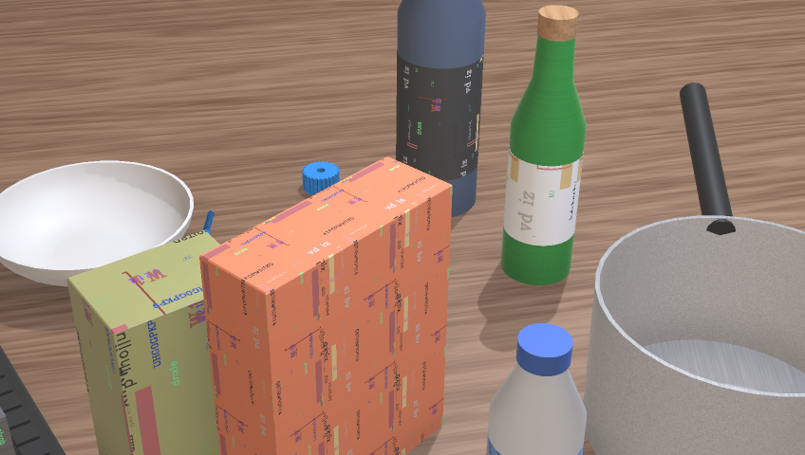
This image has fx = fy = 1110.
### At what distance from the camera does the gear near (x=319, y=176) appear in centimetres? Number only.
104.9

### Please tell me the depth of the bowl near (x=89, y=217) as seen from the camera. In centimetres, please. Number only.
100.7

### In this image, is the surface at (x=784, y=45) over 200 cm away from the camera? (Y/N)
N

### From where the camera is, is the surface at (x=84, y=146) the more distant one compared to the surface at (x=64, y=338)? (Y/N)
Y

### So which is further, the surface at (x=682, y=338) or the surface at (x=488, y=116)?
surface at (x=488, y=116)

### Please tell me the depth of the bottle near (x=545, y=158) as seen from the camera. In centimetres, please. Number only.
87.2

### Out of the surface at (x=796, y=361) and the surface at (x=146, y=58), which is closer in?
surface at (x=796, y=361)

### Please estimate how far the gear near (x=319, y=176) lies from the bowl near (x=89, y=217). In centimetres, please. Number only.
21.2

